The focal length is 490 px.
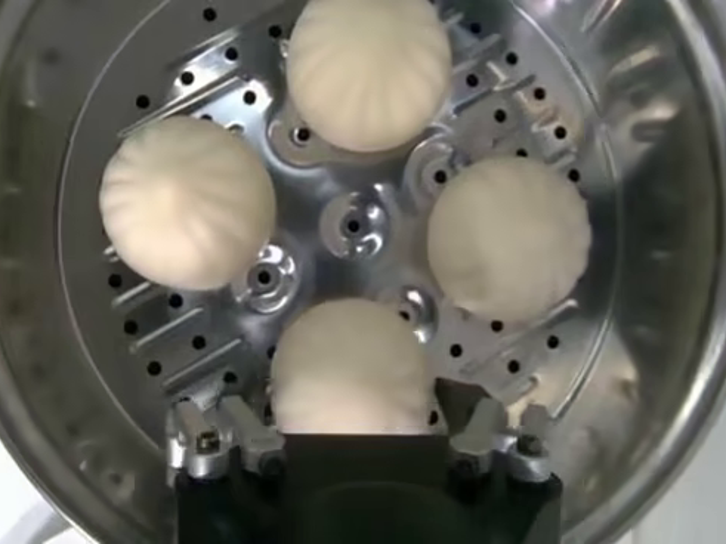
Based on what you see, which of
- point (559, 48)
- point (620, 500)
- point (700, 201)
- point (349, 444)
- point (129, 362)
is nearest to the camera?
point (349, 444)

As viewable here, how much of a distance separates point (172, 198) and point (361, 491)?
5.06 inches

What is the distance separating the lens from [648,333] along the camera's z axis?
0.726ft

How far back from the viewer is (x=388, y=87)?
207 millimetres

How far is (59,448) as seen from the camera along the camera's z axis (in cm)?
16.3

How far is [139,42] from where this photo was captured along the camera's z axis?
22.7 centimetres

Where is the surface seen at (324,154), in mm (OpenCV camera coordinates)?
(-20, -59, 243)

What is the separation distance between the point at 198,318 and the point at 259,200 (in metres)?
0.071

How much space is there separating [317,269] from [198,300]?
60 mm

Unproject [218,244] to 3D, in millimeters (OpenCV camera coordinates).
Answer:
(-60, -11, 196)

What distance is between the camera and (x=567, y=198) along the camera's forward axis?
0.716ft

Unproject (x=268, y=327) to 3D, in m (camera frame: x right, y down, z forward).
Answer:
(-0.048, 0.028, 0.239)

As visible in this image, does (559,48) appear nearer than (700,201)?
No

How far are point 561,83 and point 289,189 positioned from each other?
0.147 m

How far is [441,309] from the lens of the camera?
0.819 ft

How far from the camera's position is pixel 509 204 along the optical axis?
0.213 metres

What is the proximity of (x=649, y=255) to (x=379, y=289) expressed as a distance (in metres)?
0.126

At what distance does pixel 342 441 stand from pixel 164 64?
195mm

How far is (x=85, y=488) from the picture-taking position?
161 mm

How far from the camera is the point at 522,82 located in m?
0.252

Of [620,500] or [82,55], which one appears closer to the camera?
[620,500]

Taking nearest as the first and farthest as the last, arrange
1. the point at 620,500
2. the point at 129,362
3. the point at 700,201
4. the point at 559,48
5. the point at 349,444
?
the point at 349,444
the point at 620,500
the point at 700,201
the point at 129,362
the point at 559,48

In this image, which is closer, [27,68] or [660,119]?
[27,68]
